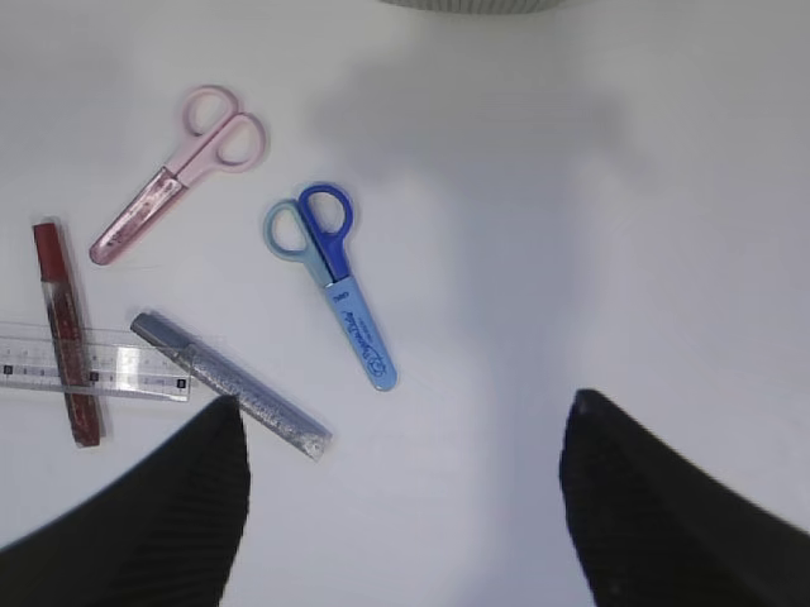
**Question:** Please find the distance between the silver glitter glue pen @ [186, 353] and the gripper's fingertips. I need it in centimeters.
**Answer:** 26.3 cm

**Question:** tcp to the light blue sheath @ [344, 296] along the approach axis, how far
I need it in centimeters.
**Answer:** 21.6 cm

**Question:** Is the blue scissors within 5 cm of the gripper's line of approach? True or false?
**Answer:** False

**Question:** what's the side-to-side gap from the fingers to the light blue sheath @ [344, 296]
I need it in centimeters.
**Answer:** Left: 2.8 cm

**Question:** How far away along the pointing direction is the blue scissors from the gripper fingertips (centimeters)?
**Answer:** 22.7 cm

